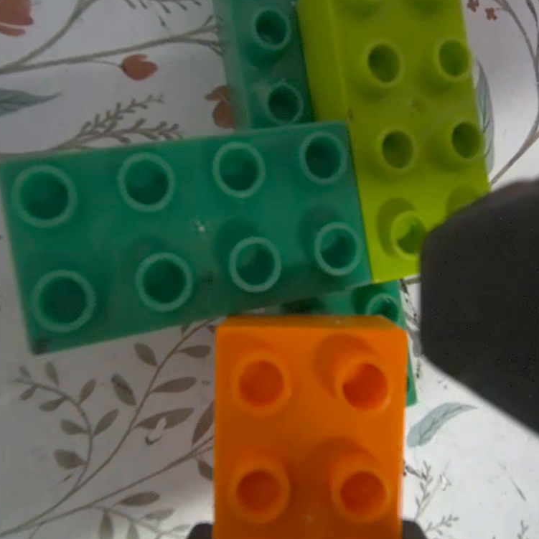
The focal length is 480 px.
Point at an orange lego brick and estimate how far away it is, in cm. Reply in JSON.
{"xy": [309, 375], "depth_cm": 7.3}
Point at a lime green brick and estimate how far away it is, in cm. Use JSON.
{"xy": [380, 19], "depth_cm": 9.9}
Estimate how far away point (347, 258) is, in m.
0.094
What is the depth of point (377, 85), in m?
0.095
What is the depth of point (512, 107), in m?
0.151
